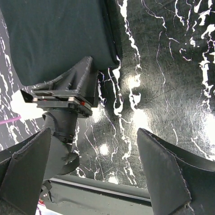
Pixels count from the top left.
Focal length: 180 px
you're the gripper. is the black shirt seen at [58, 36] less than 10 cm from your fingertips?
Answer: No
